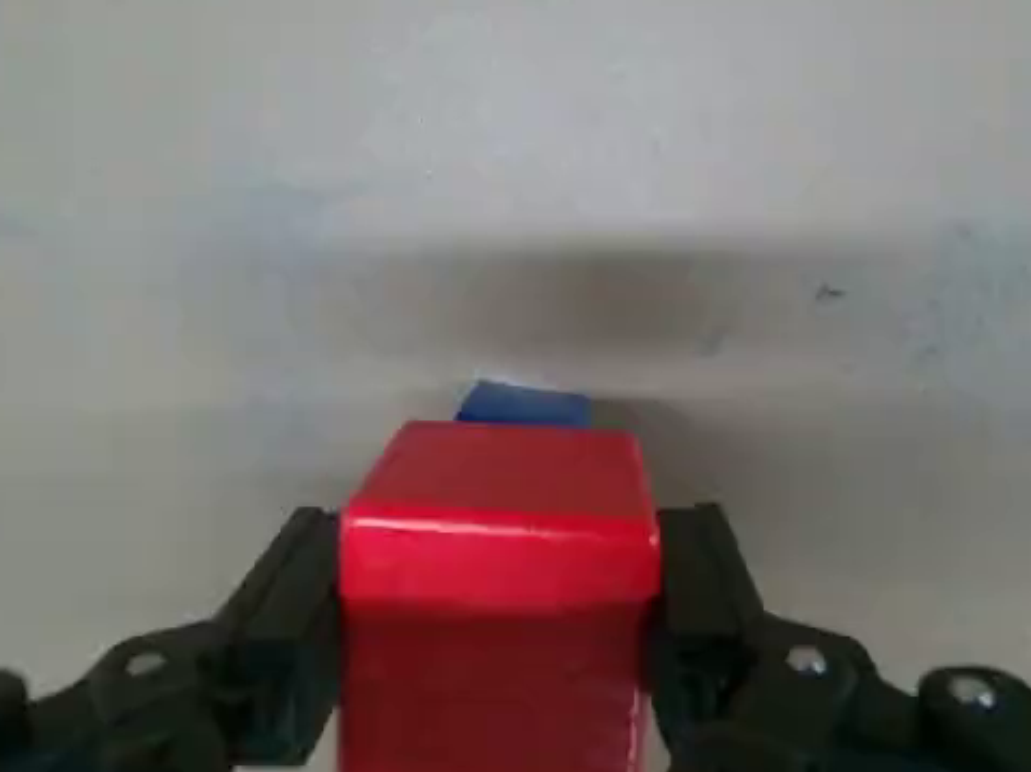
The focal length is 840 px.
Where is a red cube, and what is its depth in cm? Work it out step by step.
Position in the image: (501, 557)
Edges: (344, 602), (650, 602)
Span in the image = 650 - 344 = 306 px
Physical span ≈ 4.4 cm
Depth = focal length × physical span / span in the image = 840 × 4.4 / 306 = 12.1 cm
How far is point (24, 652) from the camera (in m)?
0.241
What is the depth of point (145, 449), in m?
0.234
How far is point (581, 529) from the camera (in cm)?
12.0
